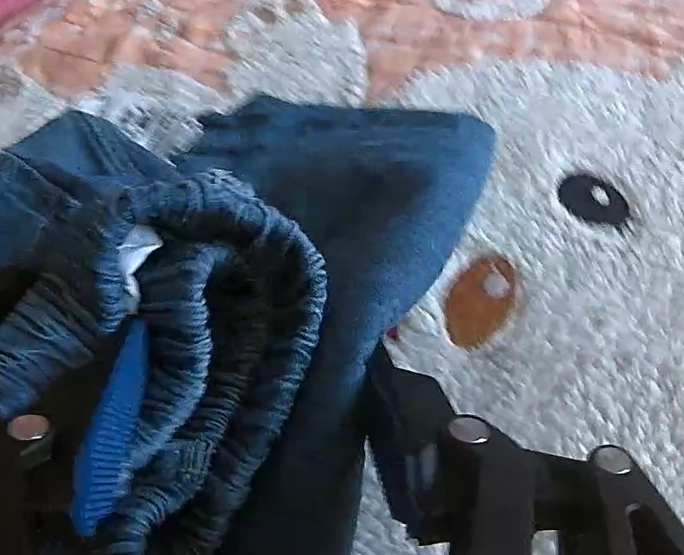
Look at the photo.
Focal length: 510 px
camera-to-spot at pixel (365, 549) distance - 11.9cm
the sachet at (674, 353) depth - not in frame
dist the spot at pixel (52, 524) to the gathered elastic waistband at (219, 321) - 6.1cm
